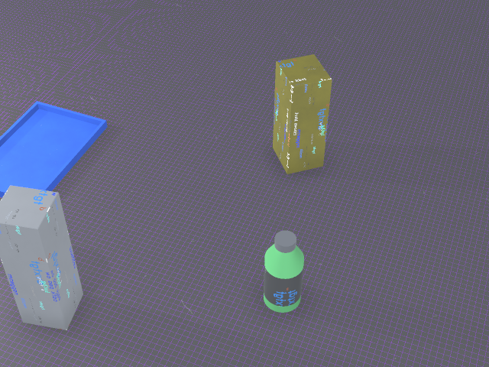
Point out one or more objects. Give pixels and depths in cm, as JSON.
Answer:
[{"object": "box", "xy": [301, 112], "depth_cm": 119.8}, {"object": "tray", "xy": [45, 146], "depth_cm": 133.5}]

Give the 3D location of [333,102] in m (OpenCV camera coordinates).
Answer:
(0.176, -0.161, 1.439)

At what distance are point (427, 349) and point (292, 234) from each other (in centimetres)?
25.3

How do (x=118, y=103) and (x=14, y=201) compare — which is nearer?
(x=14, y=201)

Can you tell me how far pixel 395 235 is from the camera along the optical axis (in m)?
1.181

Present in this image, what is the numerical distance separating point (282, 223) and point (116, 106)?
17.45 inches

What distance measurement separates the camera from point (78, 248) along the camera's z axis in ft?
3.805

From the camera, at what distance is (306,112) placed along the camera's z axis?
1.200 meters

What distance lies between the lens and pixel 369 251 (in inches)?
45.56

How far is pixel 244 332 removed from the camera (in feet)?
3.428

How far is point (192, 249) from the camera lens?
1159mm

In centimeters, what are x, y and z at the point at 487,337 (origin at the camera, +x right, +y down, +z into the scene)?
(34.7, 22.0, 104.0)

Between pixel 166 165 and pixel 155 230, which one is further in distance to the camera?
pixel 166 165

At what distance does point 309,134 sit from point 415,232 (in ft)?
0.782

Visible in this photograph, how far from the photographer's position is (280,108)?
1242mm

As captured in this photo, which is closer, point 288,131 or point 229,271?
point 229,271

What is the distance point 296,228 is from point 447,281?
0.251 metres

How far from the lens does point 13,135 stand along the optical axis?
135.7 centimetres
